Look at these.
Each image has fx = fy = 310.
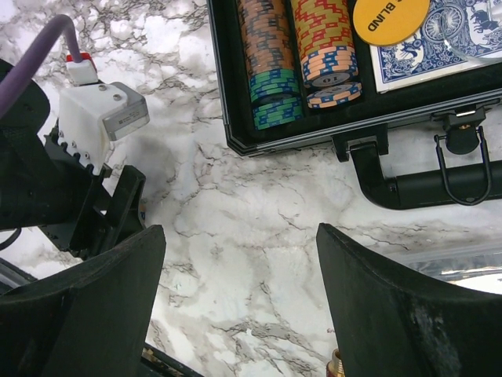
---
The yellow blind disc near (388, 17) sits 20.7 cm from the camera.
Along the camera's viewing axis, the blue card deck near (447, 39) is 19.2 cm out.
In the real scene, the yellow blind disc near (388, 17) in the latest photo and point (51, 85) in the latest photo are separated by 44.3 cm, point to point.
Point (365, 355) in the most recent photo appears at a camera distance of 8.6 cm.
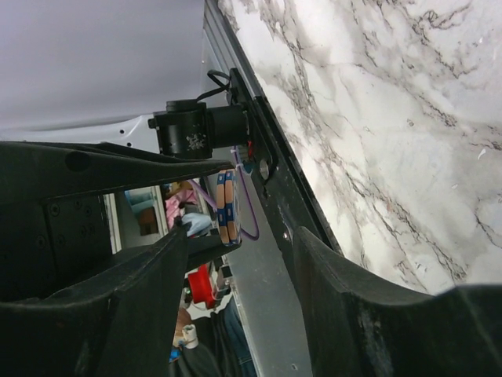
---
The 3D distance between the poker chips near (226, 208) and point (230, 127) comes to 32.7 cm.
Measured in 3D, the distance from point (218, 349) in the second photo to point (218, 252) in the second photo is 98.2 cm.
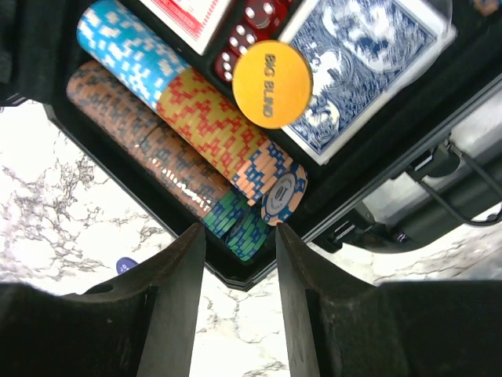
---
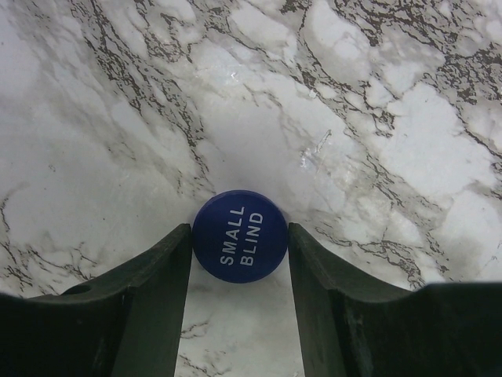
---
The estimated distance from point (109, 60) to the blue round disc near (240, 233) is 9.8 cm.
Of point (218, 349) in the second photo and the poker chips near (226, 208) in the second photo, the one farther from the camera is point (218, 349) in the second photo.
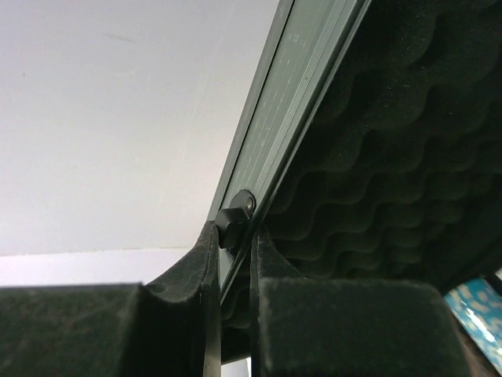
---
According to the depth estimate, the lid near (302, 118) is 11.3 cm from the camera.
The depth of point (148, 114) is 38.9 cm.
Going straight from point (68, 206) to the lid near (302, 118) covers 58.5 cm.
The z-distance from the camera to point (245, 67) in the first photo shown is 25.0 cm.
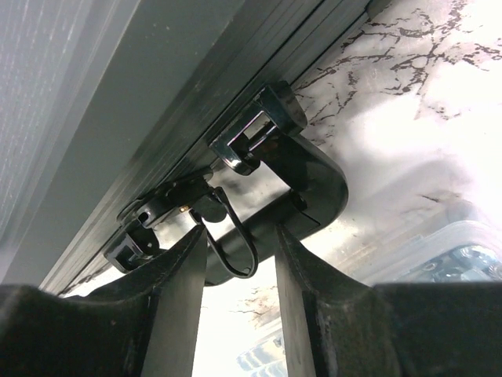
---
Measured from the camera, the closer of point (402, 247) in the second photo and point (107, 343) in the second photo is point (107, 343) in the second photo.
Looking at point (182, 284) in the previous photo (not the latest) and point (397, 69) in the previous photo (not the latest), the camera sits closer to point (182, 284) in the previous photo (not the latest).
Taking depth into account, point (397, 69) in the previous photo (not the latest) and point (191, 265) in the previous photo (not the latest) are 12.0 cm apart.
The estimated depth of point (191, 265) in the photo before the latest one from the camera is 9.3 cm.
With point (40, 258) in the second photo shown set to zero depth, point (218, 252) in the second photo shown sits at 3.7 cm.
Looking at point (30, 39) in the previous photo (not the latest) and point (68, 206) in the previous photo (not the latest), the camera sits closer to point (30, 39) in the previous photo (not the latest).
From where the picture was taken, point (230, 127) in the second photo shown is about 45.7 cm away.
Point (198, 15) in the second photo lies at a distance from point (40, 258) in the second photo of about 62.0 cm.
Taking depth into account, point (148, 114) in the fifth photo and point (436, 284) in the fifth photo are 36.5 cm apart.
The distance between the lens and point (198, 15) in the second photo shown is 61.6 cm.
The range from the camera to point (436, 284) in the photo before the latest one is 26.7 cm.
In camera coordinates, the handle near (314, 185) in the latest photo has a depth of 13.1 cm.
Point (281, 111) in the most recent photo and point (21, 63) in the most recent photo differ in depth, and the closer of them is point (21, 63) in the most recent photo.
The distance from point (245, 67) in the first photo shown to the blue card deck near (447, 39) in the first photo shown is 14.2 cm.
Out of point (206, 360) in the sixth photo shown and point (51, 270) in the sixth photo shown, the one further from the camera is point (206, 360) in the sixth photo shown.
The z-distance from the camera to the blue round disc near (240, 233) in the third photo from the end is 14.7 cm.
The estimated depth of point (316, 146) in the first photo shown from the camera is 26.5 cm.
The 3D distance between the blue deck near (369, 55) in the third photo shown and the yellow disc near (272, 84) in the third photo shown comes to 5.2 cm.
